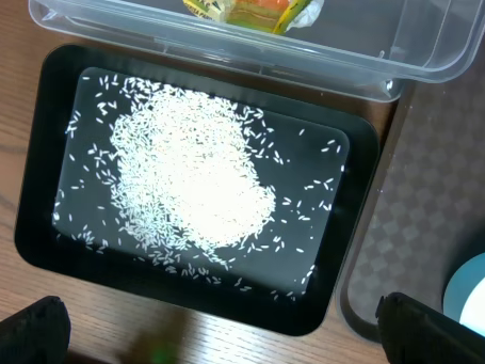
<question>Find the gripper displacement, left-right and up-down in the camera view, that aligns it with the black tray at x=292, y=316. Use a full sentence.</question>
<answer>In the wrist camera view, aligning the jaws with the black tray at x=292, y=316 takes a move of 0.066 meters right and 0.168 meters down.</answer>
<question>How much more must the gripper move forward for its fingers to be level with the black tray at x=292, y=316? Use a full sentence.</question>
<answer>Depth-wise, along the approach, the black tray at x=292, y=316 lies in front of the fingers by 0.160 meters.</answer>
